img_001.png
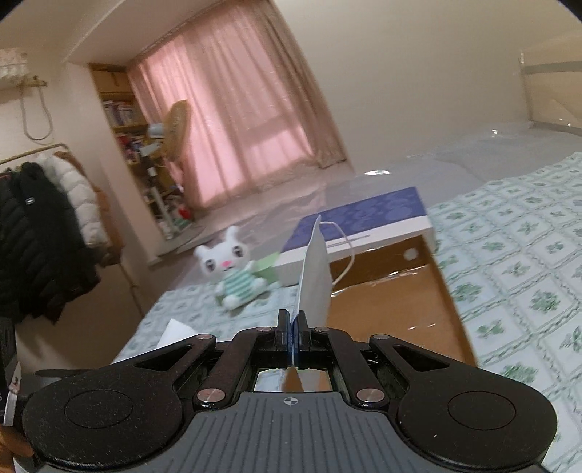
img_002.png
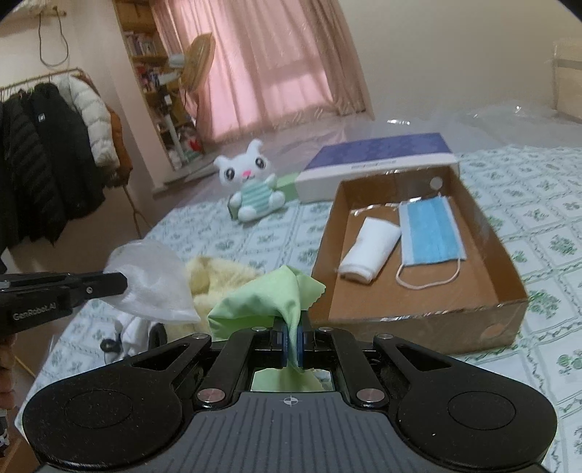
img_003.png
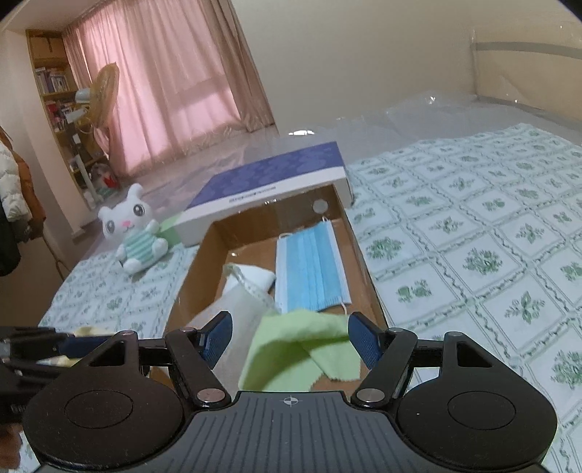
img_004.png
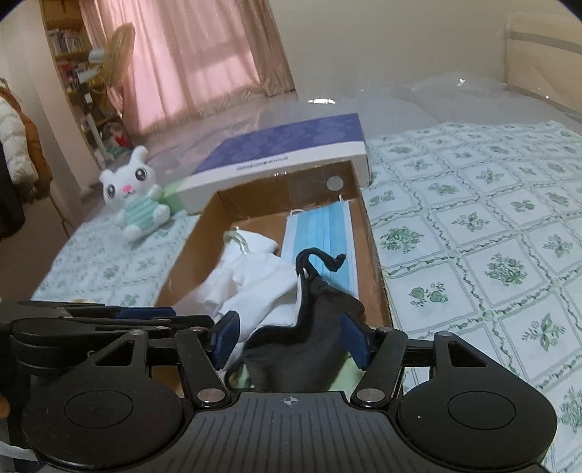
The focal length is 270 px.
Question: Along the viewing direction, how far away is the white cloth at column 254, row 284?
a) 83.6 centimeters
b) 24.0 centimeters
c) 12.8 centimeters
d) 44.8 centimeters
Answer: b) 24.0 centimeters

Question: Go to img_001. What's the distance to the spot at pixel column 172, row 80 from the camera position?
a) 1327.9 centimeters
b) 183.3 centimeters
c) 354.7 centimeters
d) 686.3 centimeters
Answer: b) 183.3 centimeters

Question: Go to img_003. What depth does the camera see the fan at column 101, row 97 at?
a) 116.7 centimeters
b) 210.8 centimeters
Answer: a) 116.7 centimeters

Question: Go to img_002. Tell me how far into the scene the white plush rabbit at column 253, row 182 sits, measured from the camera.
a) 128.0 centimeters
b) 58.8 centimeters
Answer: b) 58.8 centimeters

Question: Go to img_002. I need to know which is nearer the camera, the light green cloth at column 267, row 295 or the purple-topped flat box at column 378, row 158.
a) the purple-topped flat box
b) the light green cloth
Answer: b) the light green cloth

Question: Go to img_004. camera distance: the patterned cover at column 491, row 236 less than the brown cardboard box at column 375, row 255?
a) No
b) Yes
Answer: a) No

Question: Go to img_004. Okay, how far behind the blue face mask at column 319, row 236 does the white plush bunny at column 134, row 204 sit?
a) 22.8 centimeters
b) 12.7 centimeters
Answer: b) 12.7 centimeters

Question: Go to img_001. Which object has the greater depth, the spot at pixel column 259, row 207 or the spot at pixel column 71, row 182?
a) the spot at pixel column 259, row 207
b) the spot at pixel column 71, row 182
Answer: a) the spot at pixel column 259, row 207

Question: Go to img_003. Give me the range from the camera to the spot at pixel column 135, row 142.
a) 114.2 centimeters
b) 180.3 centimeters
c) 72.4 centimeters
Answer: b) 180.3 centimeters

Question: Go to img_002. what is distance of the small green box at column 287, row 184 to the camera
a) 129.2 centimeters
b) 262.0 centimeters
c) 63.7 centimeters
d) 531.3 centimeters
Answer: c) 63.7 centimeters

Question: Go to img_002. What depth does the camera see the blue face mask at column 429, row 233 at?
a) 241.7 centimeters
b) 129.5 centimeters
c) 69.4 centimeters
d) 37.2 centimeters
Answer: d) 37.2 centimeters

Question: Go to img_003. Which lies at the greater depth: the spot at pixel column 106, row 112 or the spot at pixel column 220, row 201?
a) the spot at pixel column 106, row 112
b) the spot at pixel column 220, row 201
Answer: a) the spot at pixel column 106, row 112

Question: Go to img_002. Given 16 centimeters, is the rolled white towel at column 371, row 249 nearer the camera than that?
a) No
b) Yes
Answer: a) No

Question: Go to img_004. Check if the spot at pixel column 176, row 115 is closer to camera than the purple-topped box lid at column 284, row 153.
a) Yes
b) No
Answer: b) No

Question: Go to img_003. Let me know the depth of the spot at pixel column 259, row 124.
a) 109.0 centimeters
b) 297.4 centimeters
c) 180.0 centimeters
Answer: c) 180.0 centimeters

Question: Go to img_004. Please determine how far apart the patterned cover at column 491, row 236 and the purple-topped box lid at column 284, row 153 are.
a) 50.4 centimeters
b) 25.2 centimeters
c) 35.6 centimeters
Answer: c) 35.6 centimeters

